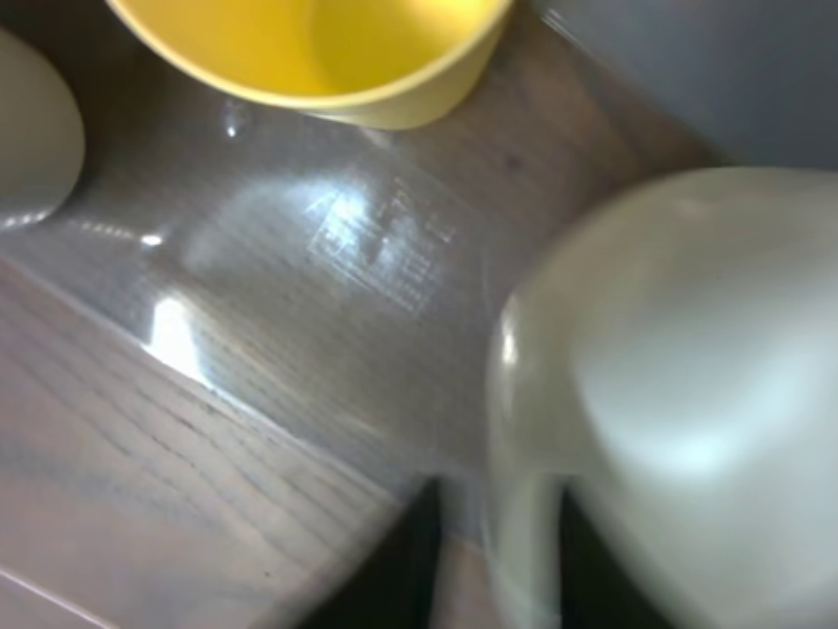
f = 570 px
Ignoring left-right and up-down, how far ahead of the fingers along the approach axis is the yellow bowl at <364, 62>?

It's 11.3 centimetres.

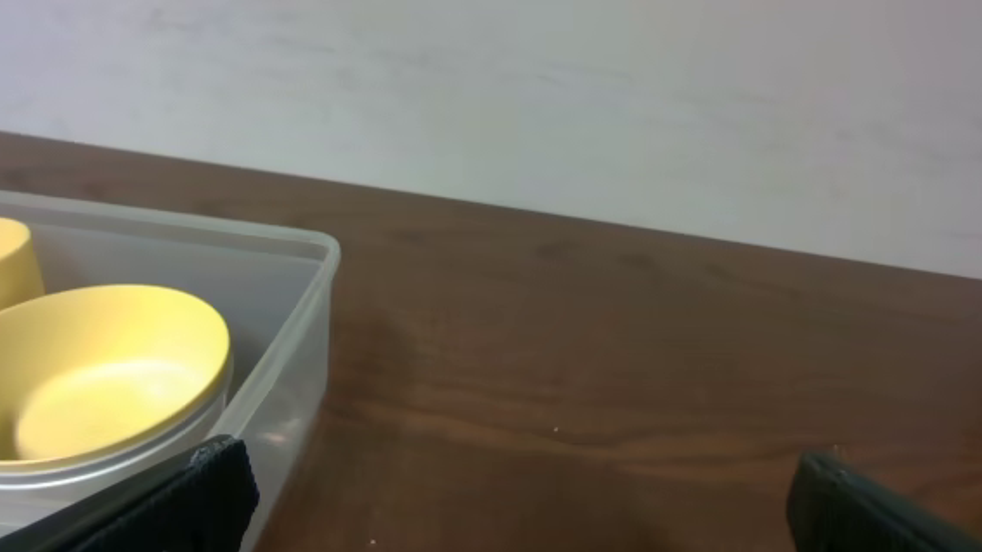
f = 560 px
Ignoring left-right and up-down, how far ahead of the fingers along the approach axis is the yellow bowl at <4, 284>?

It's 17.3 centimetres.

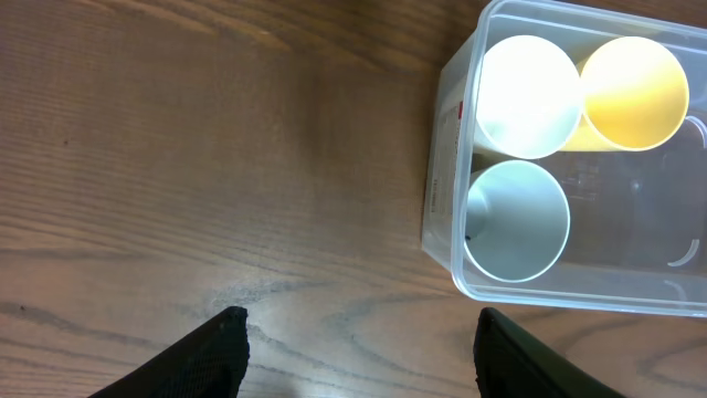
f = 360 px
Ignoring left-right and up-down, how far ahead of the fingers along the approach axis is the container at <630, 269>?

It's 20.5 centimetres.

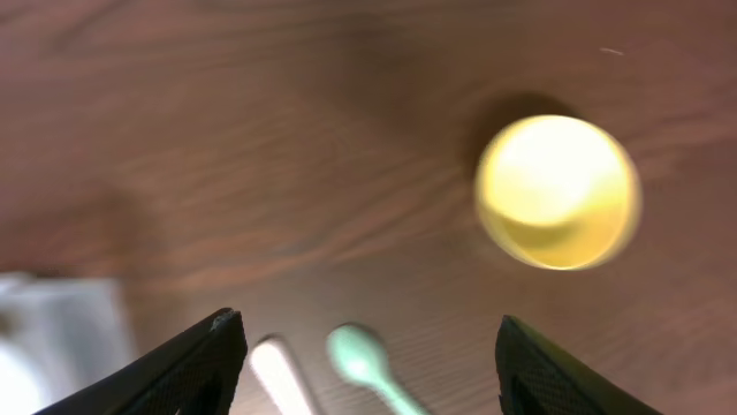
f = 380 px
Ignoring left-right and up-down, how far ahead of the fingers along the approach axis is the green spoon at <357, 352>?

It's 15.6 centimetres.

